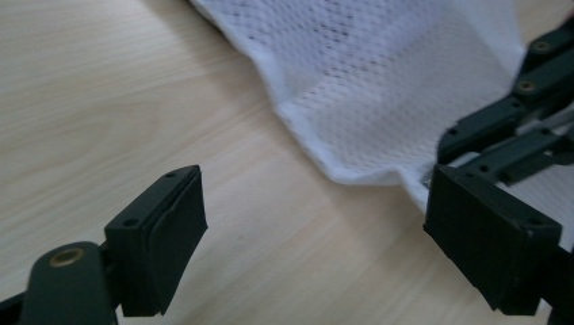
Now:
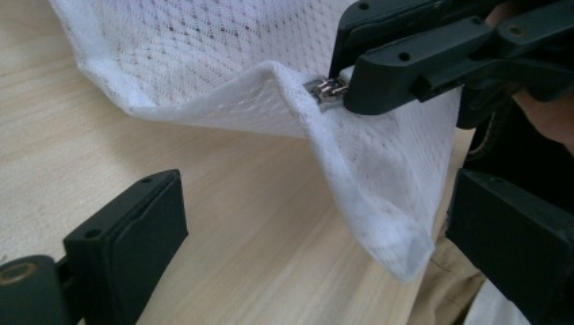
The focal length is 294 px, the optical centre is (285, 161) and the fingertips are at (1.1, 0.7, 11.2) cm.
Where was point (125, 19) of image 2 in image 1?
[299, 72]
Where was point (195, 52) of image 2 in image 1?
[347, 91]
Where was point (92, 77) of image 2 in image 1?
[283, 120]
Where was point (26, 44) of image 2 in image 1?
[237, 98]
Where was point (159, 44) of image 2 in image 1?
[320, 87]
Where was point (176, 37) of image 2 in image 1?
[331, 80]
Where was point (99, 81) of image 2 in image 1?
[287, 123]
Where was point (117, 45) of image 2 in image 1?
[293, 91]
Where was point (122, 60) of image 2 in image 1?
[298, 103]
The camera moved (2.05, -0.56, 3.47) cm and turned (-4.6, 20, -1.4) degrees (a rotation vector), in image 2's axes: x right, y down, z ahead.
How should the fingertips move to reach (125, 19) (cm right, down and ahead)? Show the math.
Match in image 1: (299, 72)
Lens distortion: small
With the camera's turn undone = (299, 72) rotated by (4.6, -20, 1.4) degrees = (195, 40)
Parallax in x = 195 - 125 = 70 px
Pixels from centre = 195 - 285 = -90 px
Depth = (focal length * move right - pixels from centre * move ahead) / parallax = (294 * 2.05 - (-90) * 3.47) / 70 = (602.7 - (-312.3)) / 70 = 915 / 70 = 13.1 cm
Right of the camera = (x - centre x) * depth / focal length = (125 - 285) * 13.1 / 294 = -7.1 cm
Down from the camera = (y - centre y) * depth / focal length = (19 - 161) * 13.1 / 294 = -6.3 cm
From the fingertips = (right, down, depth) - fingertips = (-7.1, -6.3, 13.1) - (1.1, 0.7, 11.2) = (-8.2, -7.0, 1.9) cm
Is that point where the fingertips would close? no
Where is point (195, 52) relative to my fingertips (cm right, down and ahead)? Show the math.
Match in image 1: (347, 91)
Lens distortion: small
With the camera's turn undone = (347, 91) rotated by (4.6, -20, 1.4) degrees = (245, 67)
Parallax in x = 245 - 195 = 50 px
Pixels from centre = 245 - 285 = -40 px
Depth = (focal length * move right - pixels from centre * move ahead) / parallax = (294 * 2.05 - (-40) * 3.47) / 50 = (602.7 - (-138.8)) / 50 = 741.5 / 50 = 14.8 cm
Right of the camera = (x - centre x) * depth / focal length = (195 - 285) * 14.8 / 294 = -4.5 cm
Down from the camera = (y - centre y) * depth / focal length = (52 - 161) * 14.8 / 294 = -5.5 cm
From the fingertips = (right, down, depth) - fingertips = (-4.5, -5.5, 14.8) - (1.1, 0.7, 11.2) = (-5.6, -6.2, 3.6) cm
Is that point where the fingertips would close? no
